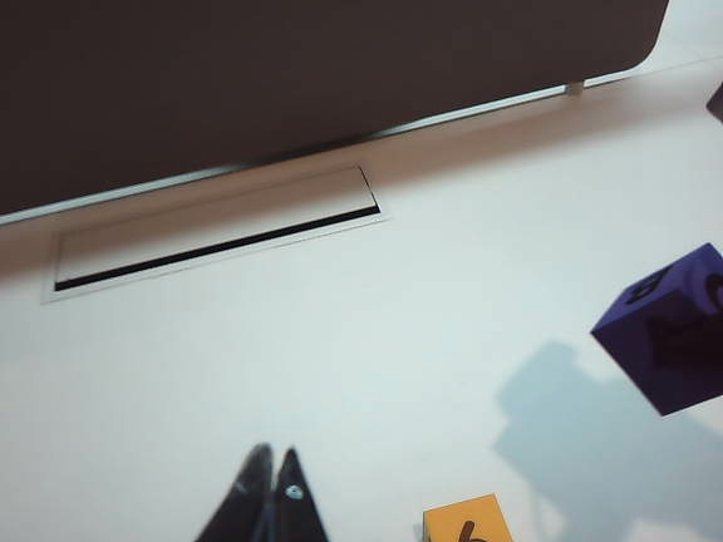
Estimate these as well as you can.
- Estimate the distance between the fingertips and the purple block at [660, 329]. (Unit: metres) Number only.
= 0.237
